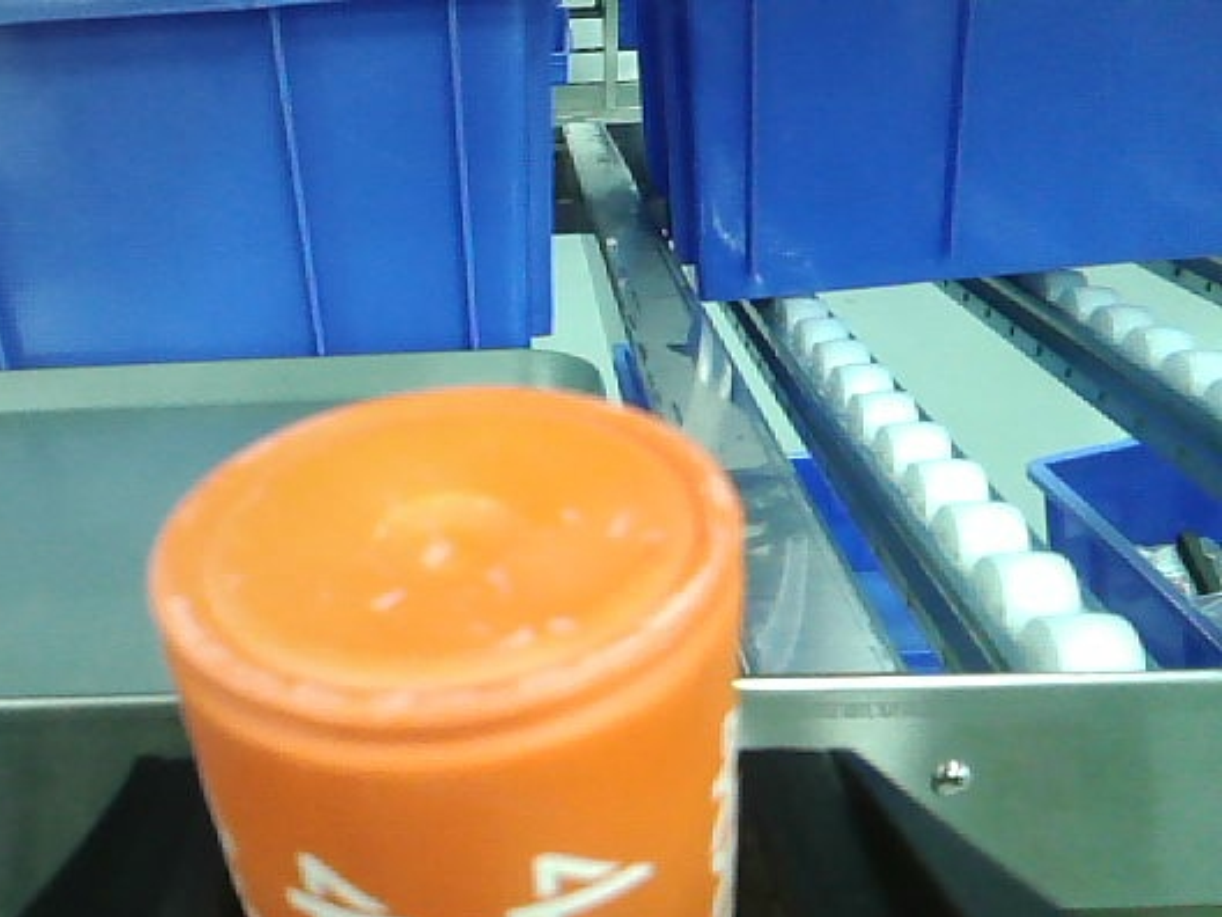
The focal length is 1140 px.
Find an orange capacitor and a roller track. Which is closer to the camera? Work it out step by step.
Orange capacitor: pixel (459, 695), depth ≈ 7.0 cm
Roller track: pixel (945, 487), depth ≈ 39.9 cm
Depths: 7.0 < 39.9
Closer to the camera: orange capacitor
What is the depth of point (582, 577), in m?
0.079
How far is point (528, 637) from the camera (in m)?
0.074
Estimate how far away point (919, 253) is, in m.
0.593
